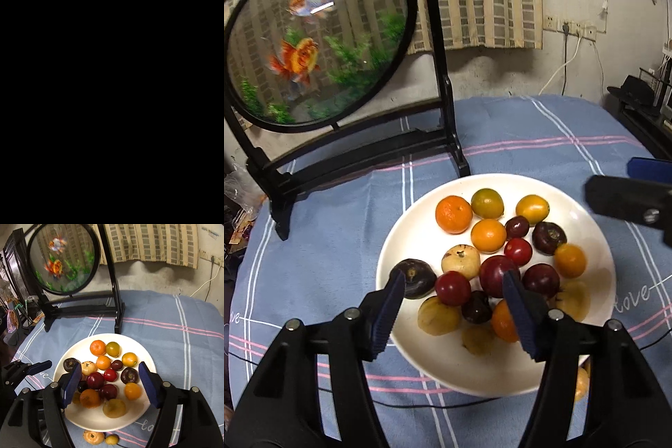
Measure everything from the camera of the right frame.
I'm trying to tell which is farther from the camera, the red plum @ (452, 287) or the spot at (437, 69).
the spot at (437, 69)

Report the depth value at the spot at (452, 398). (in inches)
6.0 in

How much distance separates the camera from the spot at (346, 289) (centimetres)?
23.1 cm

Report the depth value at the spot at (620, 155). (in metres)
0.287 m

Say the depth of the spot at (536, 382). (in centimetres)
13.1 cm

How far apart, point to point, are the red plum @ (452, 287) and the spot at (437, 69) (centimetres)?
26.9 cm

